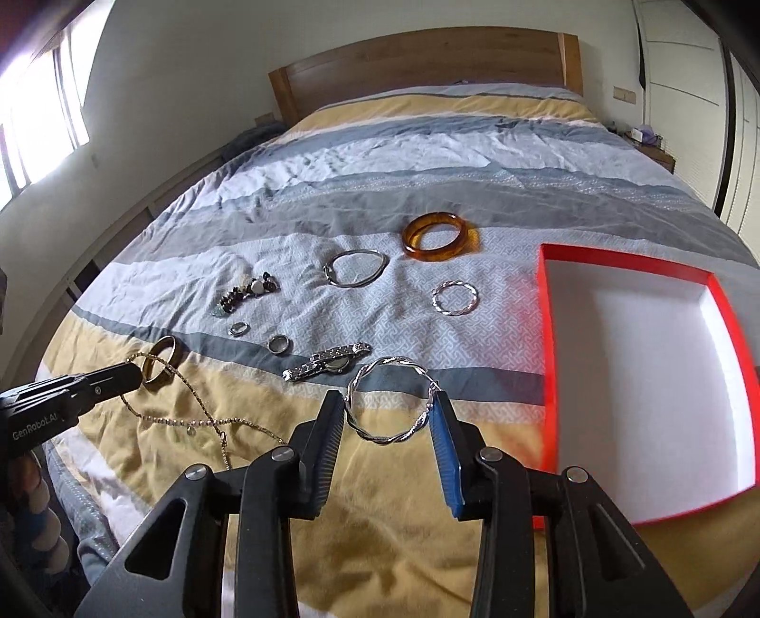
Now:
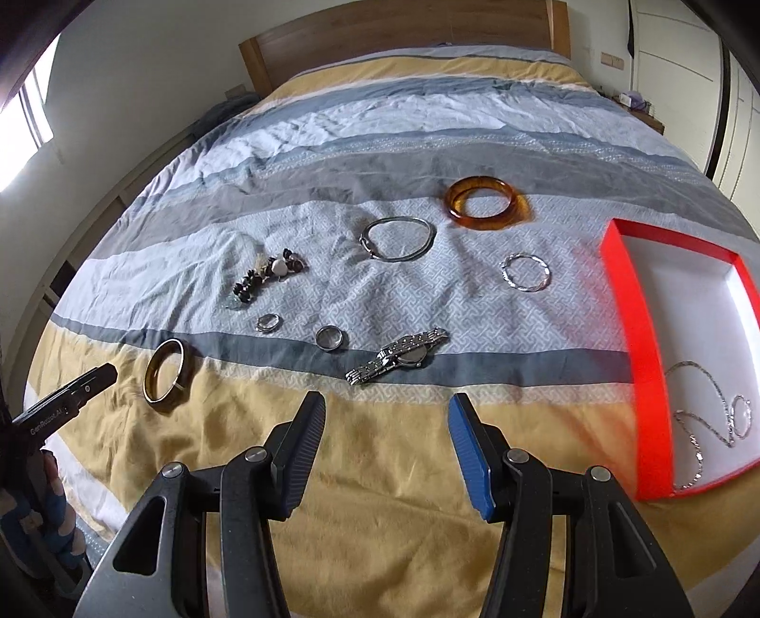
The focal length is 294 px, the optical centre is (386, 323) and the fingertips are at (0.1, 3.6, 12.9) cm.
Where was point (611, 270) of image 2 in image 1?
[541, 295]
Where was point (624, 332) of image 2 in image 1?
[543, 355]
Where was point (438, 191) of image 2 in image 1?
[399, 227]
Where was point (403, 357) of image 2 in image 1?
[329, 364]
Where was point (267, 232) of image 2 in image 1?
[257, 257]
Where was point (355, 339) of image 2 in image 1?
[297, 347]
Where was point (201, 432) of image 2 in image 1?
[173, 405]
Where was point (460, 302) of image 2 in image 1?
[385, 322]
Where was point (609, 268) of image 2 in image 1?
[540, 294]
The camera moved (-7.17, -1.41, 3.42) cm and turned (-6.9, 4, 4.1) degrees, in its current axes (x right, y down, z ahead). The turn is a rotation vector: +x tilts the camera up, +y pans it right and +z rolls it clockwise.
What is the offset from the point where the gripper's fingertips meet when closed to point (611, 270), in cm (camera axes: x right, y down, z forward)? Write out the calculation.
In image 1: (541, 295)
Lens distortion: too large to triangulate
Depth by eye ≈ 17.8 cm
Right of the camera ≈ 17.7 cm
Down from the camera ≈ -4.2 cm
Offset = (right, down, depth) - fingertips = (17.7, -4.2, 17.8) - (0.1, 3.6, 12.9) = (17.6, -7.8, 4.9) cm
Between the fingers? no
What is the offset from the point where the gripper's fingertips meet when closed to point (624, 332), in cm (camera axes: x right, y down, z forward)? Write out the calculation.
In image 1: (543, 355)
Lens distortion: too large to triangulate
Depth by eye ≈ 15.8 cm
Right of the camera ≈ 16.9 cm
Down from the camera ≈ 0.6 cm
Offset = (right, down, depth) - fingertips = (16.9, 0.6, 15.8) - (0.1, 3.6, 12.9) = (16.8, -3.0, 2.9) cm
Between the fingers? no
